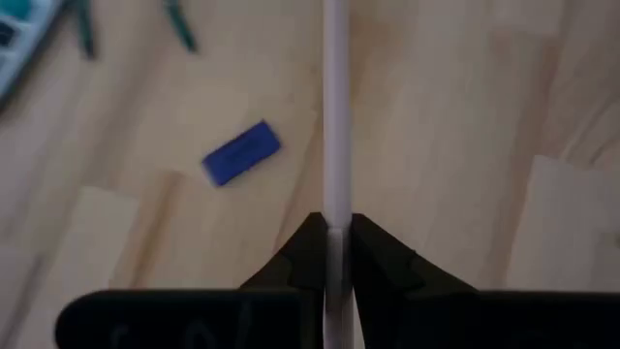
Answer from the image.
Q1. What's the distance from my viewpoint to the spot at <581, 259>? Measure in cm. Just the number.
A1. 18.9

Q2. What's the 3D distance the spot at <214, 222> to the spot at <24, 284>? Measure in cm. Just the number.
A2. 13.0

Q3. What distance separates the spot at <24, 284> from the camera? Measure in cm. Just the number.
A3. 20.1

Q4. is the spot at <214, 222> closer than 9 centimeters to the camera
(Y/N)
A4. N

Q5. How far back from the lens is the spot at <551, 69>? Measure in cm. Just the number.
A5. 20.2

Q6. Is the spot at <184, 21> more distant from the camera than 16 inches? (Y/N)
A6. N

